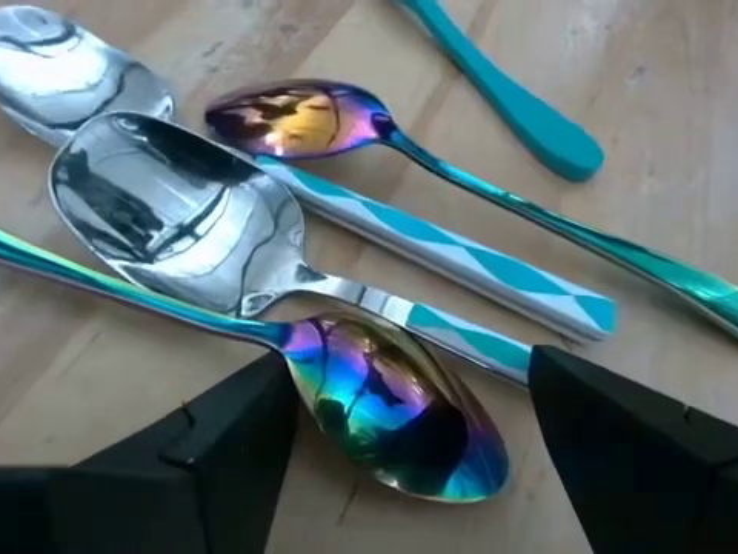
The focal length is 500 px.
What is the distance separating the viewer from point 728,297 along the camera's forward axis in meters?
0.124

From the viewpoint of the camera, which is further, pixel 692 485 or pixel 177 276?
pixel 177 276

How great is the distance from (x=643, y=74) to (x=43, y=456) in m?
0.198

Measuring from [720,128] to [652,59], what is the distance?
3.3 cm

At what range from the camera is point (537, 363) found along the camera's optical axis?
10.3cm

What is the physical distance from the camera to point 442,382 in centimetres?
9.7

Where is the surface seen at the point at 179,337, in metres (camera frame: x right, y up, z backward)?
(-0.039, -0.012, -0.100)

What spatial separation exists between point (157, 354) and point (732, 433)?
9.6 cm

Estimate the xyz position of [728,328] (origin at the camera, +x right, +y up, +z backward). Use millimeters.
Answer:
(90, -13, -124)

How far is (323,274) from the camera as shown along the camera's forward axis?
0.352 feet

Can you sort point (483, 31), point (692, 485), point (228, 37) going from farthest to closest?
point (483, 31), point (228, 37), point (692, 485)

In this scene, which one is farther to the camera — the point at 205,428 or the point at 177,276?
the point at 177,276

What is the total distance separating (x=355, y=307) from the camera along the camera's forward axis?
0.106 metres

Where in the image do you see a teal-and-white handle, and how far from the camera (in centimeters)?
(486,277), 11.3 centimeters

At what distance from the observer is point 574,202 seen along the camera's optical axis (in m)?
0.137

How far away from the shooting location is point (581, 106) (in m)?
0.154

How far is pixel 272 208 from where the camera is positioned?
0.110m

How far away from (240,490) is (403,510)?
0.119ft
